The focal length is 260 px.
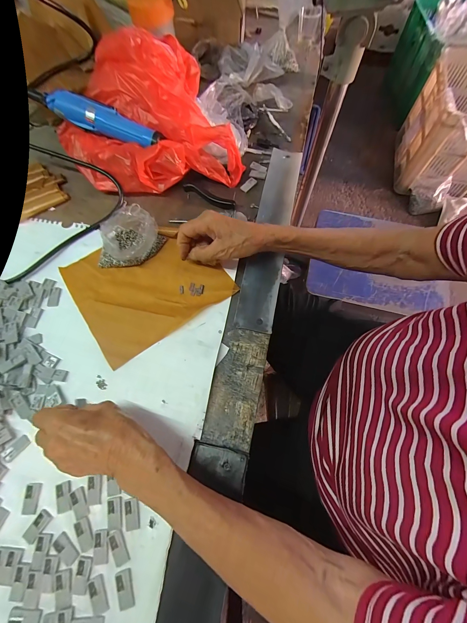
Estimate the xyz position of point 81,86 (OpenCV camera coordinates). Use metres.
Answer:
(-0.259, -0.384, 0.436)

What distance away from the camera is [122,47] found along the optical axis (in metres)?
0.39

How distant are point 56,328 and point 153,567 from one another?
0.965 ft

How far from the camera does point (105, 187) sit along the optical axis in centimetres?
42.1

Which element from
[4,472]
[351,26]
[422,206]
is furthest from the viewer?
[422,206]

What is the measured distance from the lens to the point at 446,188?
45.85 inches

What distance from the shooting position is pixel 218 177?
421mm

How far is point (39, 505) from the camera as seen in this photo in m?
0.27

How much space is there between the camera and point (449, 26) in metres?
1.20

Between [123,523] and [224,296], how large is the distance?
0.895 ft

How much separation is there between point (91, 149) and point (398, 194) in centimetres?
143.5

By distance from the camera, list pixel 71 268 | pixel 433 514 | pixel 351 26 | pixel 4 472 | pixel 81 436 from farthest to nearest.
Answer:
pixel 351 26
pixel 71 268
pixel 4 472
pixel 81 436
pixel 433 514

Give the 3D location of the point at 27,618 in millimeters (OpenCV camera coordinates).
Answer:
(-191, 284, 236)

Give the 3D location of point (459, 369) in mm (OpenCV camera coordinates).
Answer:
(175, 44, 197)

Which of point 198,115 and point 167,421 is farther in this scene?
point 198,115

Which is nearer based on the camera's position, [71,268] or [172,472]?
[172,472]

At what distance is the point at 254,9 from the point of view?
0.73 m

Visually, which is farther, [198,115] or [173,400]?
[198,115]

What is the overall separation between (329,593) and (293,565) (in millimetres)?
28

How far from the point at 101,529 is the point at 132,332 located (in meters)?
0.21

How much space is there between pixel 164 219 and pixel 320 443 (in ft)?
1.28

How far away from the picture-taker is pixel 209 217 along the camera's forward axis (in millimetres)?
308

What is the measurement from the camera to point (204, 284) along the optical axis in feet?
1.19
